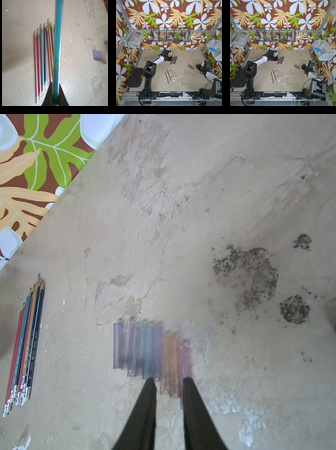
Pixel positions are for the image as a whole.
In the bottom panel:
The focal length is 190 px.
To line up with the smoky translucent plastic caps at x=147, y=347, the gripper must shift left.
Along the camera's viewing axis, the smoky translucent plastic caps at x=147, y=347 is 19.5 centimeters out.
